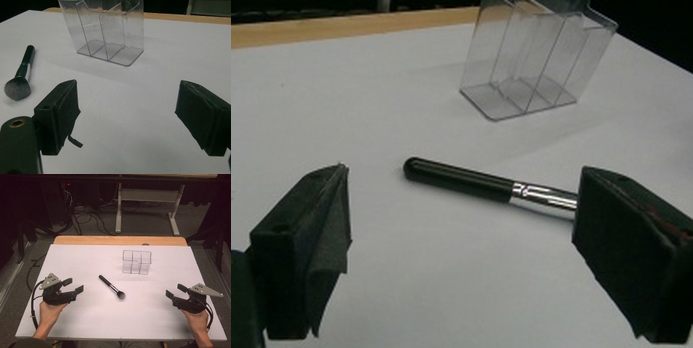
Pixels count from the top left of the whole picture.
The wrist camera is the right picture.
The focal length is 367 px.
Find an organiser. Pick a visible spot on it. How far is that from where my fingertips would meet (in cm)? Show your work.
Where the fingertips would meet: pixel (458, 198), depth: about 11.4 cm
Organiser: pixel (535, 51), depth: about 30.4 cm
Forward = object depth - fingertip depth = 30.4 - 11.4 = 19.0 cm
Right of the fingertips: about 8.1 cm
Down from the fingertips: about -11.0 cm
Distance = sqrt(forward^2 + right^2 + down^2) = sqrt(19.0^2 + 8.1^2 + (-11.0)^2) = 23.4 cm
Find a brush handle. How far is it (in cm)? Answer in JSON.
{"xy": [466, 179], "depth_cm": 26.2}
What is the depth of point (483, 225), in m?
0.251
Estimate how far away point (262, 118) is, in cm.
28.9
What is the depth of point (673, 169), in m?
0.341
